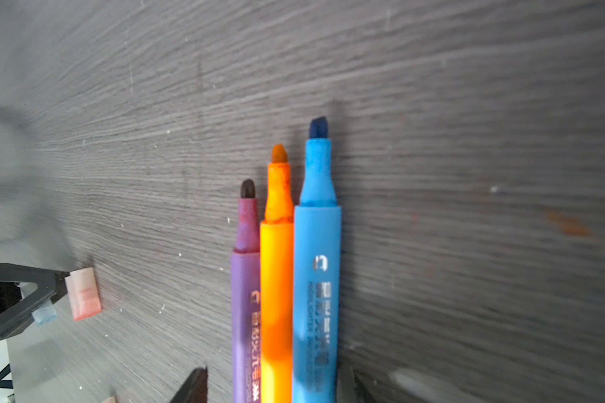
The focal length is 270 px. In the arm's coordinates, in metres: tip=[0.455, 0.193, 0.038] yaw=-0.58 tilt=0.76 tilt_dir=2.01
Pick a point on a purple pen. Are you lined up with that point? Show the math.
Purple pen: at (246, 260)
Spot straight below the gripper: (278, 374)
Gap right in the image ≈ -0.017 m
Gap up in the image ≈ 0.037 m
Image right, in the arm's axes = (cos(yaw), sin(yaw)) = (cos(-0.58), sin(-0.58)) = (0.836, -0.548)
Image up, in the arm's axes = (-sin(yaw), cos(yaw)) = (0.548, 0.836)
Move = gap right × image right + gap up × image up = -0.017 × (0.836, -0.548) + 0.037 × (0.548, 0.836) = (0.006, 0.040) m
New position = tip + move = (0.455, 0.193) + (0.006, 0.040) = (0.461, 0.233) m
Distance to move = √(0.006² + 0.040²) = 0.040 m
Lined up (within 0.02 m)? 0.040 ≥ 0.02, so no
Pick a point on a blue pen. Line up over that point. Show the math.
Blue pen: at (319, 213)
Spot straight below the gripper: (278, 374)
Gap right in the image ≈ 0.014 m
Gap up in the image ≈ 0.055 m
Image right, in the arm's axes = (cos(yaw), sin(yaw)) = (cos(-0.58), sin(-0.58)) = (0.836, -0.548)
Image up, in the arm's axes = (-sin(yaw), cos(yaw)) = (0.548, 0.836)
Move = gap right × image right + gap up × image up = 0.014 × (0.836, -0.548) + 0.055 × (0.548, 0.836) = (0.042, 0.038) m
New position = tip + move = (0.455, 0.193) + (0.042, 0.038) = (0.497, 0.231) m
Distance to move = √(0.042² + 0.038²) = 0.057 m
Lined up to begin with (within 0.02 m)? 0.057 ≥ 0.02, so no
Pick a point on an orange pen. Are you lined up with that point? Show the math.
Orange pen: at (278, 218)
Spot straight below the gripper: (278, 374)
Gap right in the image ≈ -0.001 m
Gap up in the image ≈ 0.053 m
Image right, in the arm's axes = (cos(yaw), sin(yaw)) = (cos(-0.58), sin(-0.58)) = (0.836, -0.548)
Image up, in the arm's axes = (-sin(yaw), cos(yaw)) = (0.548, 0.836)
Move = gap right × image right + gap up × image up = -0.001 × (0.836, -0.548) + 0.053 × (0.548, 0.836) = (0.028, 0.045) m
New position = tip + move = (0.455, 0.193) + (0.028, 0.045) = (0.483, 0.238) m
Distance to move = √(0.028² + 0.045²) = 0.053 m
Lined up (within 0.02 m)? 0.053 ≥ 0.02, so no
